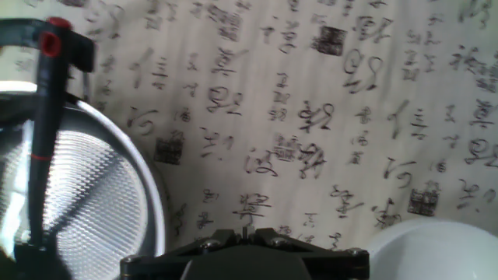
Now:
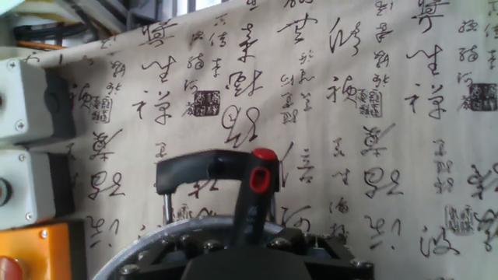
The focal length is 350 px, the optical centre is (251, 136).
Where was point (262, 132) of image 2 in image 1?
[124, 33]
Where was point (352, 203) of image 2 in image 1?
[193, 114]
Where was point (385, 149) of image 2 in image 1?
[234, 72]
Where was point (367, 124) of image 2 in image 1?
[223, 46]
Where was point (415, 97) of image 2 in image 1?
[271, 30]
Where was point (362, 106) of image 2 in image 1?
[222, 27]
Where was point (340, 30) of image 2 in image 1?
out of view
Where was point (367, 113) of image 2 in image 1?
[225, 35]
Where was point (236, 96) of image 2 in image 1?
out of view
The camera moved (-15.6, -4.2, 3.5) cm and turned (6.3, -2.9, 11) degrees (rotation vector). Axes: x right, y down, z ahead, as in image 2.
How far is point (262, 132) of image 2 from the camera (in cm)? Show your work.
Match in image 1: (124, 33)
Lens distortion: small
With the camera's turn undone = (124, 33) rotated by (-6.3, 2.9, -11) degrees = (133, 98)
Disparity in x = 133 - 262 = -129 px
Pixels from centre = 133 - 251 = -118 px
Depth = (focal length * move right - pixels from centre * move ahead) / disparity = (350 * (-15.6) - (-118) * 3.5) / (-129) = (-5460 - (-413)) / (-129) = -5047 / (-129) = 39.1 cm
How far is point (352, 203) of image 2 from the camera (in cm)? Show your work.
Match in image 1: (193, 114)
Lens distortion: small
With the camera's turn undone = (193, 114) rotated by (-6.3, 2.9, -11) degrees = (212, 162)
Disparity in x = 212 - 352 = -140 px
Pixels from centre = 212 - 251 = -39 px
Depth = (focal length * move right - pixels from centre * move ahead) / disparity = (350 * (-15.6) - (-39) * 3.5) / (-140) = (-5460 - (-136.5)) / (-140) = -5323.5 / (-140) = 38.0 cm
